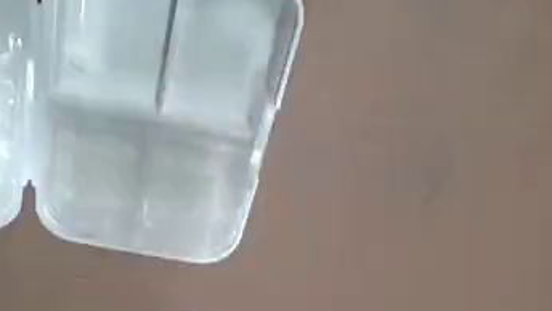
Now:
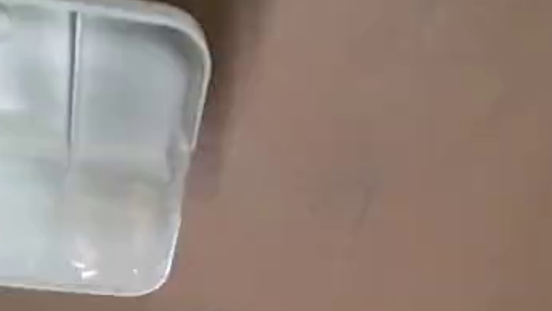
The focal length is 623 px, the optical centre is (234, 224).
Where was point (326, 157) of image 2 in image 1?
[397, 142]
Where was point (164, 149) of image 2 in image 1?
[247, 110]
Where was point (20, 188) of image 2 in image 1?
[106, 141]
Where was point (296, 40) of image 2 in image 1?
[378, 17]
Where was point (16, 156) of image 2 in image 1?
[107, 107]
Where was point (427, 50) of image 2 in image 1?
[505, 36]
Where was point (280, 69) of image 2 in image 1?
[360, 45]
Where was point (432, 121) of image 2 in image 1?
[504, 111]
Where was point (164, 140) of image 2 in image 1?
[248, 101]
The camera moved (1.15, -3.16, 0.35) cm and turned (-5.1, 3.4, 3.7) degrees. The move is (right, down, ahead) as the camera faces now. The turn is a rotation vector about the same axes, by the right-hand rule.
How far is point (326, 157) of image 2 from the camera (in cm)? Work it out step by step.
In image 1: (397, 142)
Lens distortion: small
With the camera's turn undone = (397, 142) rotated by (5.1, -3.4, -3.7) degrees = (353, 77)
Shift in y = 77 - 157 = -80 px
Pixels from centre = 77 - 224 = -147 px
Depth = (focal length * move down - pixels from centre * move ahead) / shift = (623 * (-3.16) - (-147) * 0.35) / (-80) = (-1968.68 - (-51.45)) / (-80) = -1917.23 / (-80) = 24.0 cm
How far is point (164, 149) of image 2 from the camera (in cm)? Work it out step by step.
In image 1: (247, 110)
Lens distortion: small
With the camera's turn undone = (247, 110) rotated by (5.1, -3.4, -3.7) degrees = (201, 52)
Shift in y = 52 - 149 = -97 px
Pixels from centre = 52 - 224 = -172 px
Depth = (focal length * move down - pixels from centre * move ahead) / shift = (623 * (-3.16) - (-172) * 0.35) / (-97) = (-1968.68 - (-60.2)) / (-97) = -1908.48 / (-97) = 19.7 cm
